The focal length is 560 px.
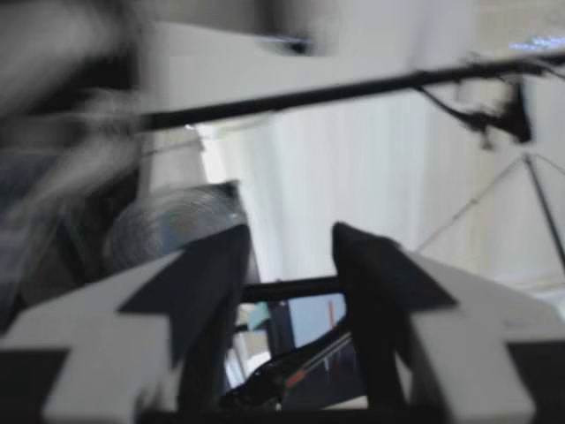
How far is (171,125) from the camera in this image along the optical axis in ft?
2.583

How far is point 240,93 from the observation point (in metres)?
0.827

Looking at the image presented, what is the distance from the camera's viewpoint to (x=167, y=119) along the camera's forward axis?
0.785 meters

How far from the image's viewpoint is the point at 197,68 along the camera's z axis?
0.805m

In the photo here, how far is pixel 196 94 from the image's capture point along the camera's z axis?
82.3cm

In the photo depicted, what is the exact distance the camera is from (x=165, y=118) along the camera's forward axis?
78.4 cm

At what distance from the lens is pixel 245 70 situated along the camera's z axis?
813 millimetres

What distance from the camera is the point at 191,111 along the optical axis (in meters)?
0.787
